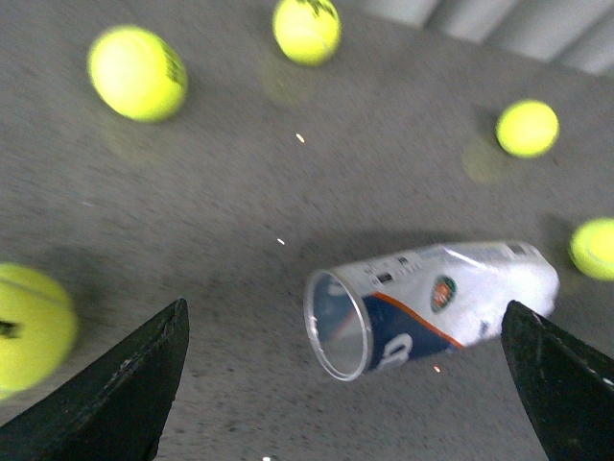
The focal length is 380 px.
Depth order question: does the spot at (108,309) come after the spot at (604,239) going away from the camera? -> no
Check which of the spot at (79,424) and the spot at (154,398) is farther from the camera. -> the spot at (154,398)
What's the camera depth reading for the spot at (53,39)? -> 0.331 m
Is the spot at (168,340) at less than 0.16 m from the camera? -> yes
